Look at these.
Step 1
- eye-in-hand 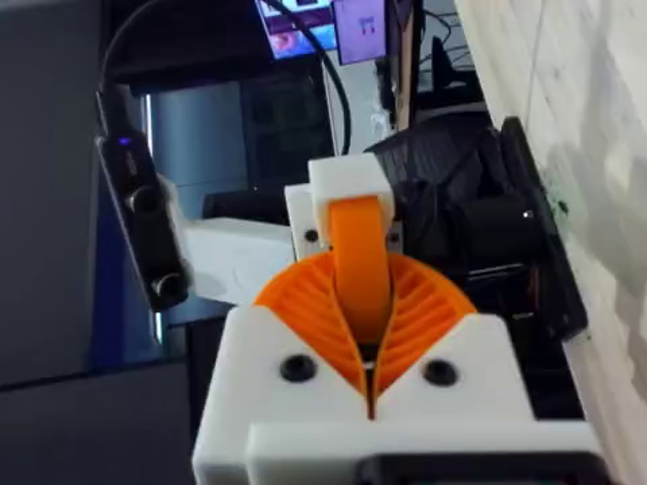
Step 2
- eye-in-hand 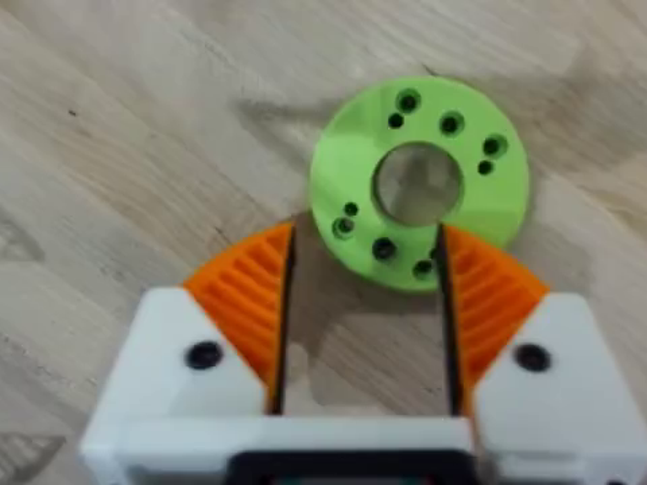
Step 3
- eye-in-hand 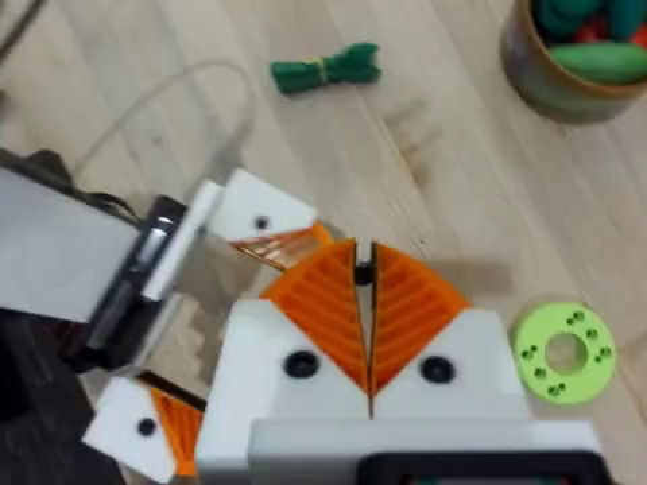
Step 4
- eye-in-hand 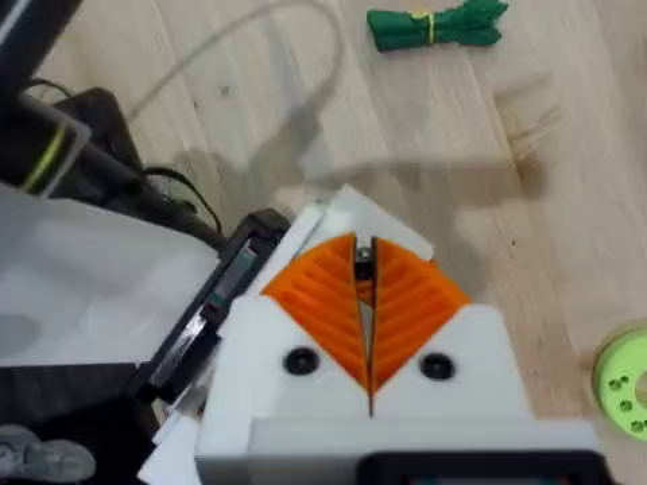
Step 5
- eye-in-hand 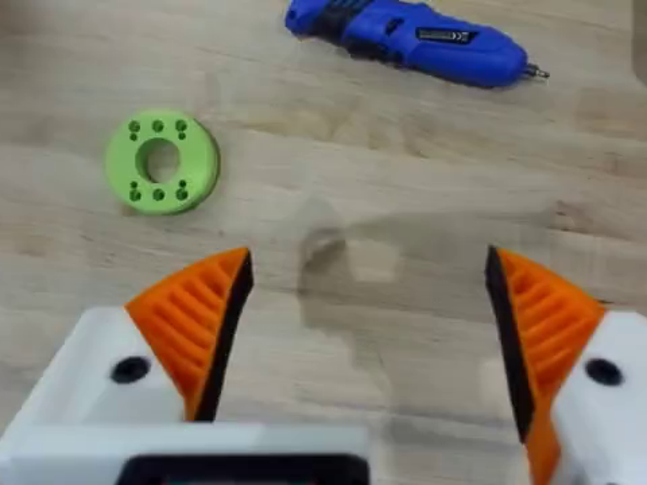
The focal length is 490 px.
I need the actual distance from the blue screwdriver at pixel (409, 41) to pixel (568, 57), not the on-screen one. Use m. 0.15 metres.
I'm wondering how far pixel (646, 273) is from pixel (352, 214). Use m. 0.27 metres.
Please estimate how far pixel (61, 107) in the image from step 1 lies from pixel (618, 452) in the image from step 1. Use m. 2.67 metres.
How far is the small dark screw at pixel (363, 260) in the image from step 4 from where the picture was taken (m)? 0.17 metres.
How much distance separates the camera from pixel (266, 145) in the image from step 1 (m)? 3.06 metres.
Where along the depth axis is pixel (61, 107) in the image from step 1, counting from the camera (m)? 2.44 metres.
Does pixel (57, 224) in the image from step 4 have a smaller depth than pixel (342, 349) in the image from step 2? Yep.
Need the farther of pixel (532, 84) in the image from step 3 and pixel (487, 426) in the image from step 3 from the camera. Pixel (532, 84) in the image from step 3.
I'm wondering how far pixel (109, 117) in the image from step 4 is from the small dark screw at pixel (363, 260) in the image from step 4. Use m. 0.33 metres.
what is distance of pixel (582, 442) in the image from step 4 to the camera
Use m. 0.09 metres.
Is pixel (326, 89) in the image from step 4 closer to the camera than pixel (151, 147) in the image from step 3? Yep.
